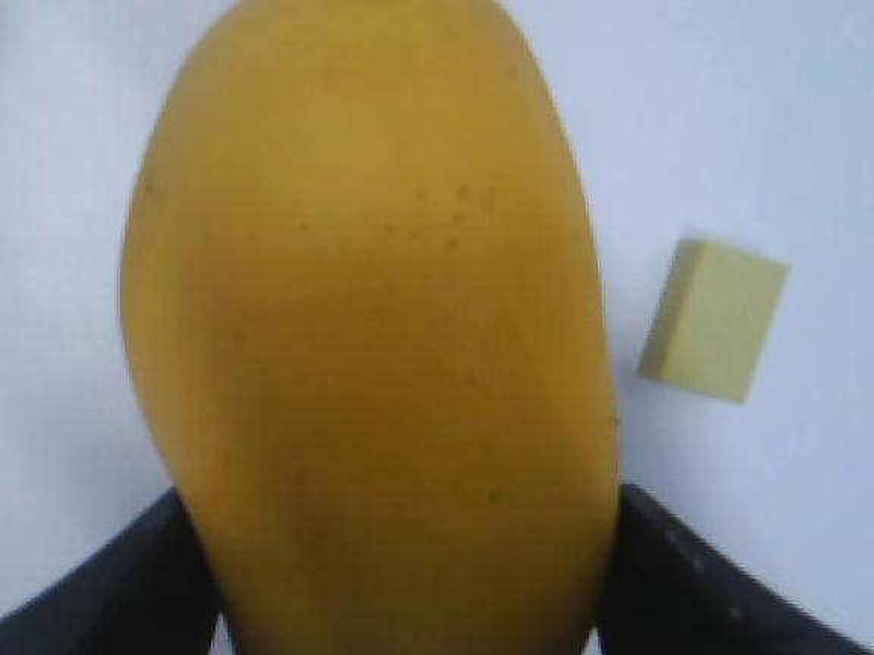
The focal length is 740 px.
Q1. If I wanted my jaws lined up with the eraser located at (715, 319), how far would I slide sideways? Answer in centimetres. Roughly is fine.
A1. 7 right

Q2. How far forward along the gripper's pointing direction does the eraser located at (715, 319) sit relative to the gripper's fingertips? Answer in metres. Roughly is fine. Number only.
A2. 0.05

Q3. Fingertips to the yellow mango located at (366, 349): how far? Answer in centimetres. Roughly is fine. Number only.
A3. 5

